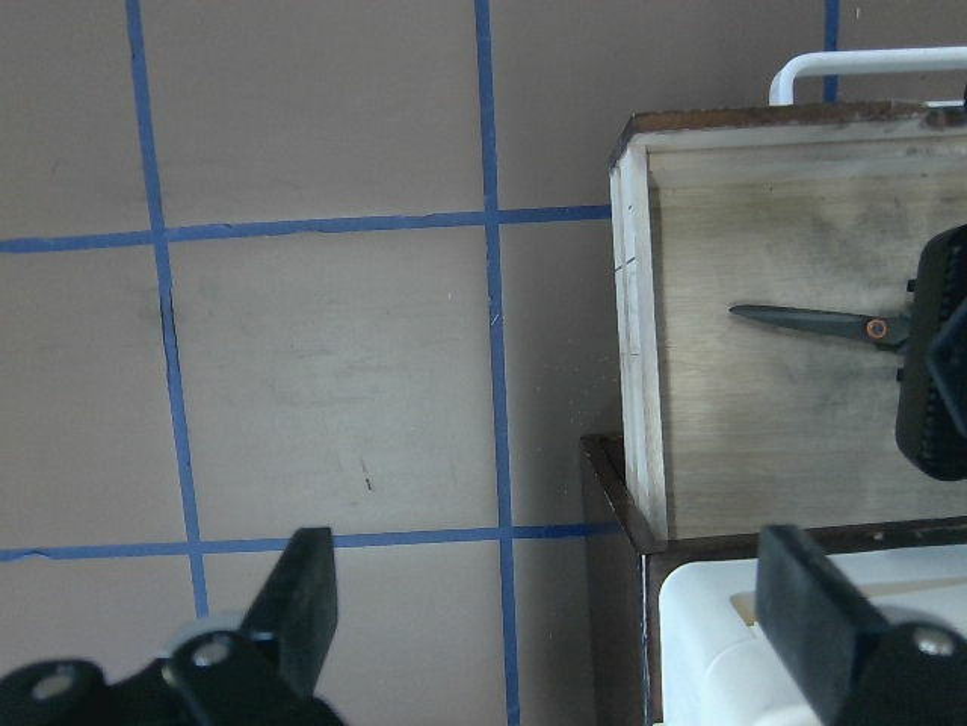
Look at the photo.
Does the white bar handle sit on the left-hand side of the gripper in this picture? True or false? False
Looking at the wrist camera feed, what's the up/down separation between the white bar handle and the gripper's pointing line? Up 0.148m
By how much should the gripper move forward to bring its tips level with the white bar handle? 0.239m
